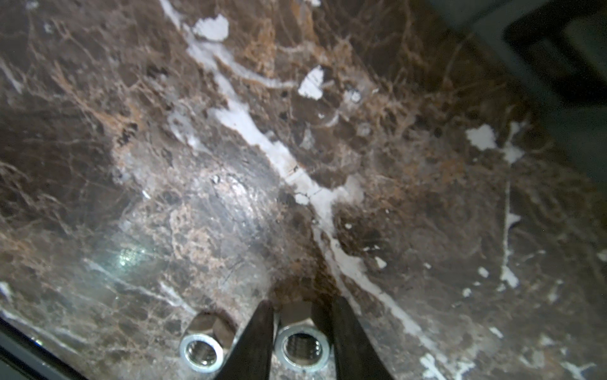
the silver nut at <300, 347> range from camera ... 9 cm
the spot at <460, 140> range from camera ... 8 cm
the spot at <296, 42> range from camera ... 7 cm
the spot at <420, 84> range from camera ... 7 cm
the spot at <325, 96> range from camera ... 8 cm
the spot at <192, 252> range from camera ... 10 cm
